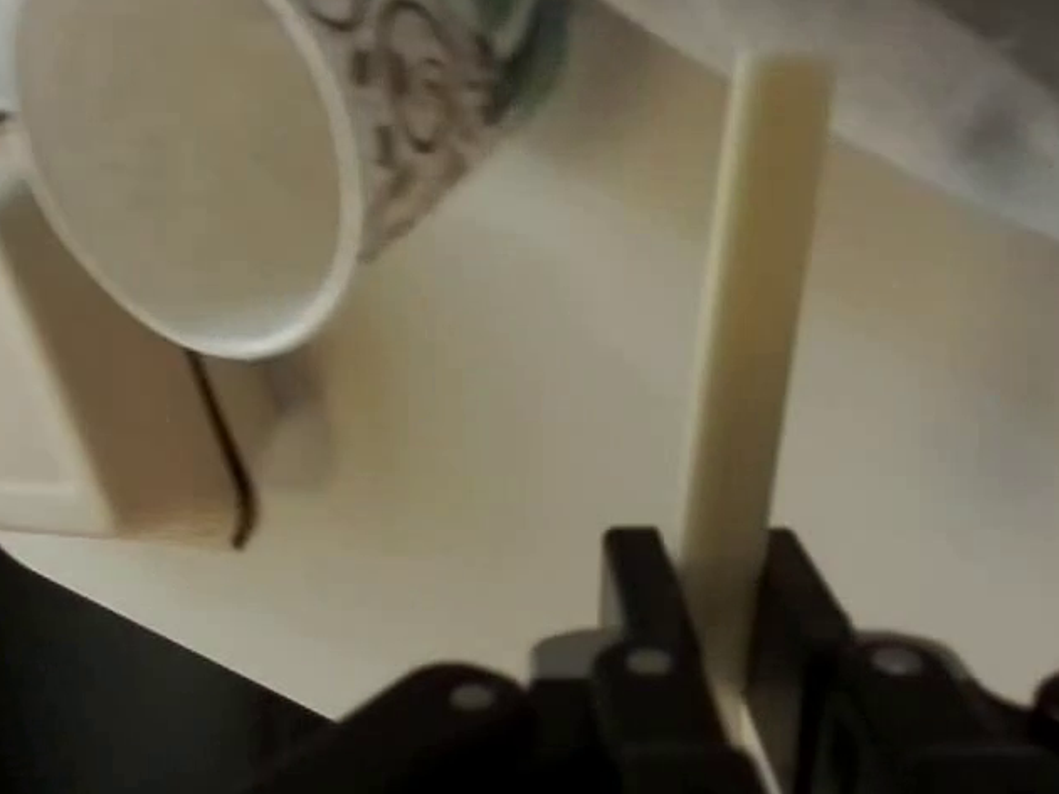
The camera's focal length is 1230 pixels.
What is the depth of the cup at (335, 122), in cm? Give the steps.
Physical size ≈ 10.7 cm
Edges: (23, 129), (519, 119)
Apparent size = √((519 − 23)² + (129 − 119)²) = 496 px
Depth = focal length × physical size ÷ apparent size = 1230 × 10.7 ÷ 496 = 26.5 cm
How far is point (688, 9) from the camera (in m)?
0.200
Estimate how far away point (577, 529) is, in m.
0.397
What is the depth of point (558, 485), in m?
0.391
